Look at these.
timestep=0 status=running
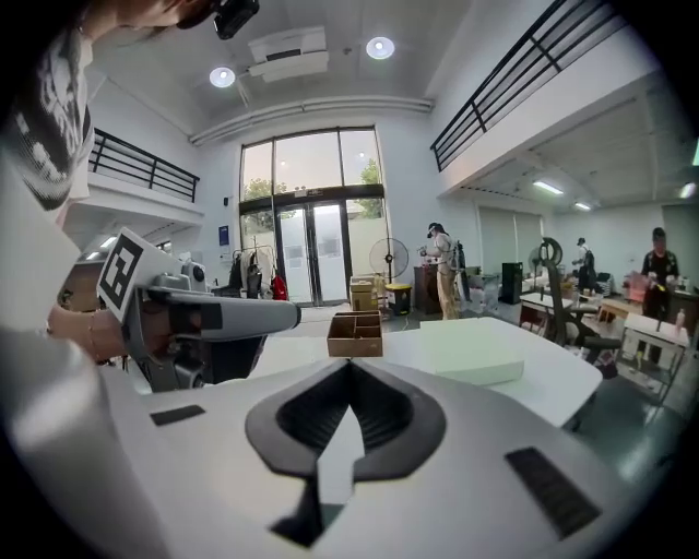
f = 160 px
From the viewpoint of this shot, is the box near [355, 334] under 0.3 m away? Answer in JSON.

{"answer": false}

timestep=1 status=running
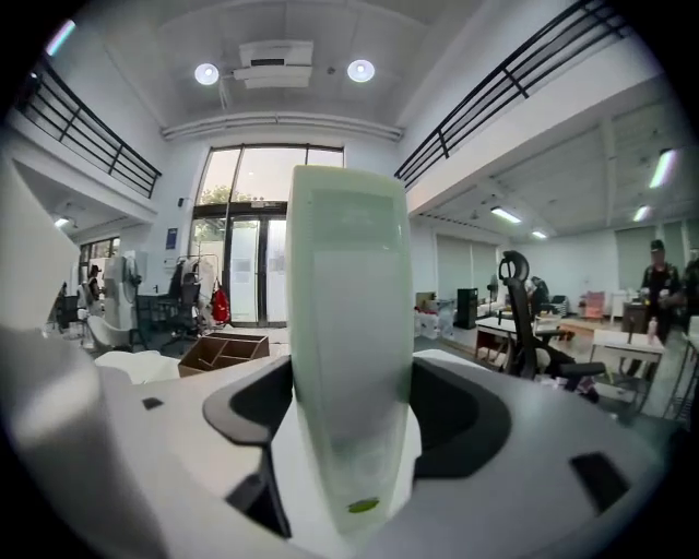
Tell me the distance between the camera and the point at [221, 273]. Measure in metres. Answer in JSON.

{"answer_m": 2.95}

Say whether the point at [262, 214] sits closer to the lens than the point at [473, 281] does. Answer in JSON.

{"answer": true}

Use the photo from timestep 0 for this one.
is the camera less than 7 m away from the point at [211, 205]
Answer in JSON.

{"answer": true}

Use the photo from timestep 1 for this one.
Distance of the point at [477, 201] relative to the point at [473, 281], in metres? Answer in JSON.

{"answer_m": 2.56}

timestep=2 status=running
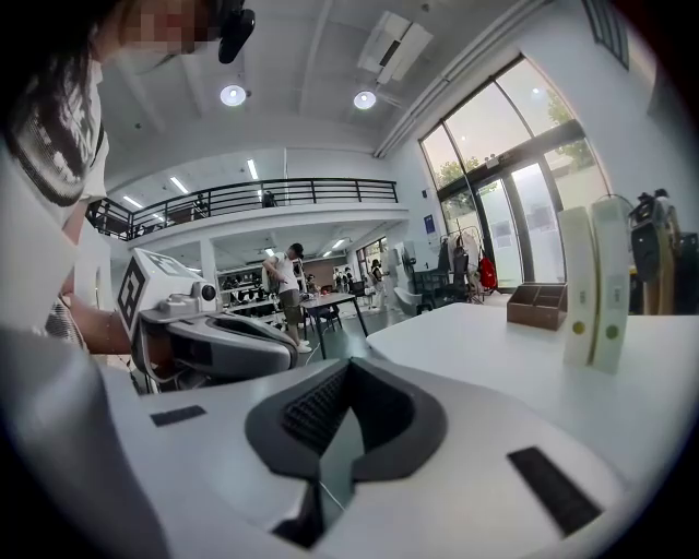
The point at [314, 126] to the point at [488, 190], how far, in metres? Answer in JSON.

{"answer_m": 5.04}

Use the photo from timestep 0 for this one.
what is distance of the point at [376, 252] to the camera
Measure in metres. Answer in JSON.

{"answer_m": 3.38}

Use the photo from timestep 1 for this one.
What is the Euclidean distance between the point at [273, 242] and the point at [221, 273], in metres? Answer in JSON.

{"answer_m": 1.31}

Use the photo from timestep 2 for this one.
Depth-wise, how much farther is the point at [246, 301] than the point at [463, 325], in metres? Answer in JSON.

{"answer_m": 3.20}

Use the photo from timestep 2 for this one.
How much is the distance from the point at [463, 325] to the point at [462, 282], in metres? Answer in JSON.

{"answer_m": 2.48}

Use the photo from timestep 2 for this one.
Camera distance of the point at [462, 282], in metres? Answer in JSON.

{"answer_m": 2.51}

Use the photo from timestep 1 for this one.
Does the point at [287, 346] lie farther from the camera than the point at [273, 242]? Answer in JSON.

{"answer": false}

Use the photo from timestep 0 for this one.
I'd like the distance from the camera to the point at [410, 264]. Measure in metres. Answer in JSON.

{"answer_m": 3.42}

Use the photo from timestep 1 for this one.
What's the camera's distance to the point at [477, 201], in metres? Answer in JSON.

{"answer_m": 2.68}

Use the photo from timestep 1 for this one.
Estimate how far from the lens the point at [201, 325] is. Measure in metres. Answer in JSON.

{"answer_m": 2.26}

